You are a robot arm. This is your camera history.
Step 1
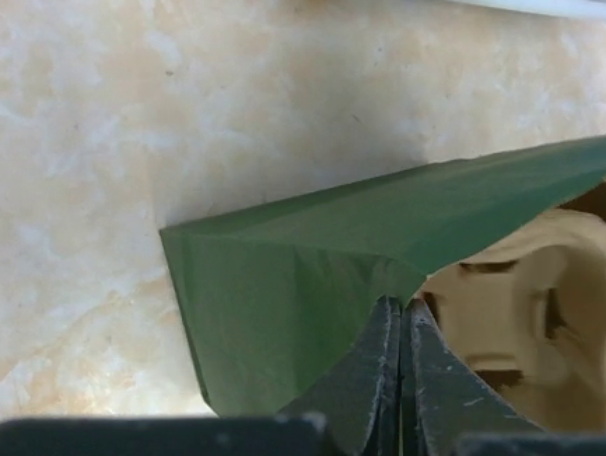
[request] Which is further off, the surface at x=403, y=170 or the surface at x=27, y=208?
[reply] surface at x=403, y=170
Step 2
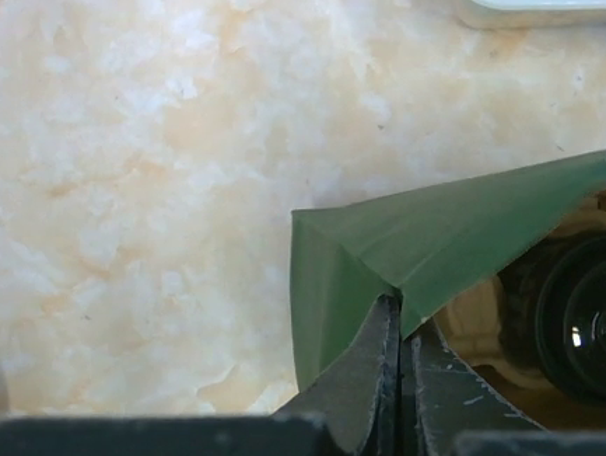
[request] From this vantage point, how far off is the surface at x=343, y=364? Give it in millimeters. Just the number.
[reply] 101
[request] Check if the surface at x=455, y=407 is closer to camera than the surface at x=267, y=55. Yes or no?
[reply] Yes.
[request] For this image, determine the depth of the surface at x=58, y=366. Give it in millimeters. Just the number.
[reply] 397
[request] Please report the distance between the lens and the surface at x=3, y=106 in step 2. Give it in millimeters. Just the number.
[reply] 425
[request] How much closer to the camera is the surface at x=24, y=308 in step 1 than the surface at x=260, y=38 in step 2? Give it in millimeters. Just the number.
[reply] 65
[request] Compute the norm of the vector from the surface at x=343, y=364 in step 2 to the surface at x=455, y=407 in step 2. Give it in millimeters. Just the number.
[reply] 25
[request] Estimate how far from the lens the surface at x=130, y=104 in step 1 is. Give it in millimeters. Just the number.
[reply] 386
